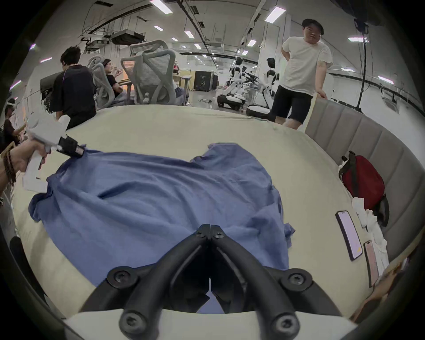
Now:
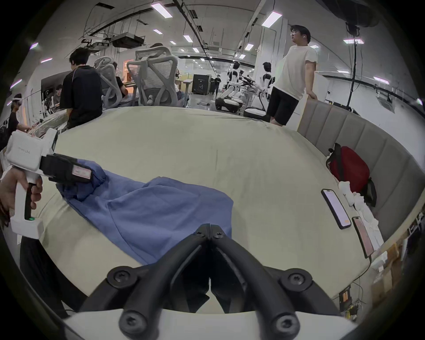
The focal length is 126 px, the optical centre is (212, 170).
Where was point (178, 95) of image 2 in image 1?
[177, 92]
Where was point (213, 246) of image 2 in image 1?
on the gripper
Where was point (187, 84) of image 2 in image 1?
[186, 79]
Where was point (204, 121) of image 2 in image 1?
[202, 122]
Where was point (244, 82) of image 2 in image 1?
[247, 78]
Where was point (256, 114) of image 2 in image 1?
[259, 111]
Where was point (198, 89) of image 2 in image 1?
[200, 86]
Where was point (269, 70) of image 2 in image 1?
[273, 66]
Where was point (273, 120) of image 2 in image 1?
[280, 120]
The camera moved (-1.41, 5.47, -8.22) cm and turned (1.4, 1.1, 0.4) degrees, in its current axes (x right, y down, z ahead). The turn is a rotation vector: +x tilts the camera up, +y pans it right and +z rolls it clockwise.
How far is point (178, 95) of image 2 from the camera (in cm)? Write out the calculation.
Same point in image 1: (177, 92)
Lens distortion: too large to triangulate
Estimated depth ≈ 121.8 cm
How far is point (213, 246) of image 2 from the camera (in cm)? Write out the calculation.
Same point in image 1: it moves with the camera, so can't triangulate
Estimated depth ≈ 7.7 cm
